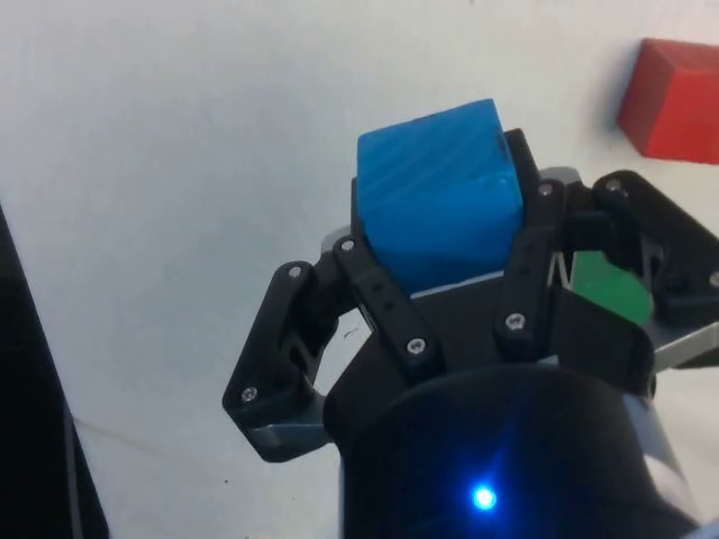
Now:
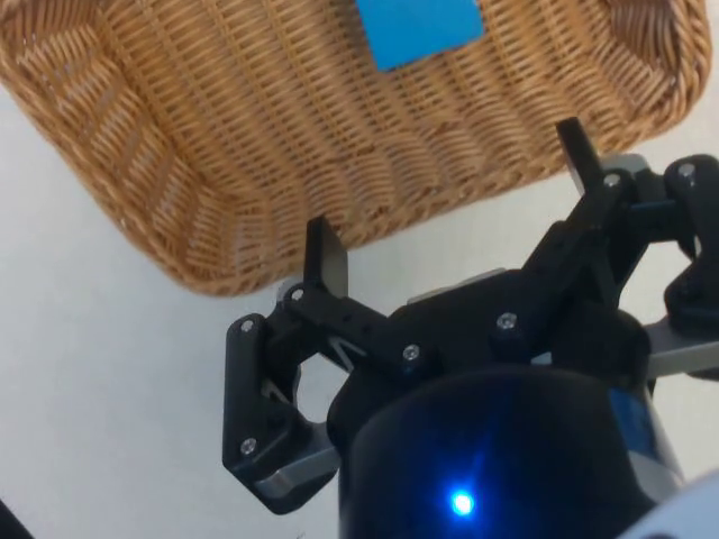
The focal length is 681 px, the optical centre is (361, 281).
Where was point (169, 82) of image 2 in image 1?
out of view
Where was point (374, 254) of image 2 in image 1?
out of view
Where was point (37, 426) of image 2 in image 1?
[96, 89]
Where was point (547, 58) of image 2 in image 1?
out of view
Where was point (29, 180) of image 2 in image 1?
out of view
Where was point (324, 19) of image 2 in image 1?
out of view
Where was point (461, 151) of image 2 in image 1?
out of view
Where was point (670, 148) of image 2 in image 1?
out of view
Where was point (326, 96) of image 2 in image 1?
out of view
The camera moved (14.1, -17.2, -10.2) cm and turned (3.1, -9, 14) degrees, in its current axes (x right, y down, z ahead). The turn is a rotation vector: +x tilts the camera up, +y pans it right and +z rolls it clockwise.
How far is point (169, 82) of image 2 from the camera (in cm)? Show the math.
In image 1: out of view, so can't triangulate
Depth by eye ~ 36.8 cm
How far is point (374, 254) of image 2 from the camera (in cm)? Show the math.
In image 1: out of view, so can't triangulate
Depth by eye ~ 44.3 cm
